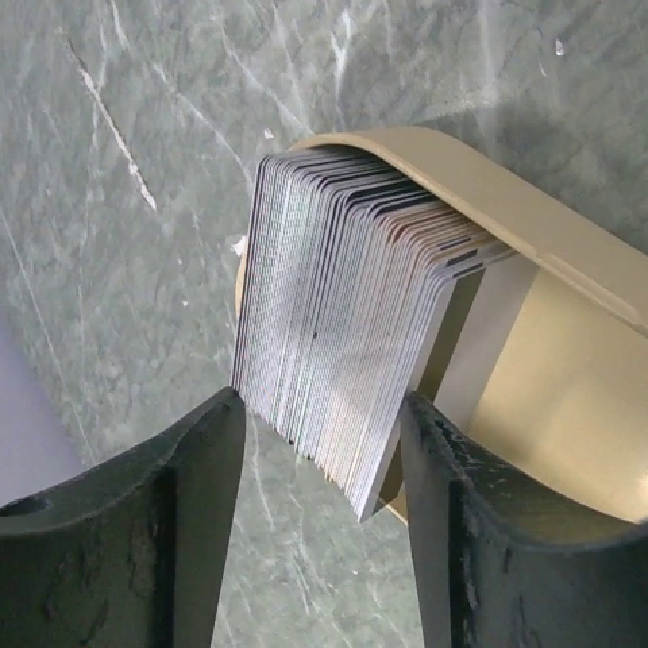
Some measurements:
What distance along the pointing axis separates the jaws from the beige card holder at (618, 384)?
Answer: 0.5 inches
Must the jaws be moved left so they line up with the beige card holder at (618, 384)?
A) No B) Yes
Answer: A)
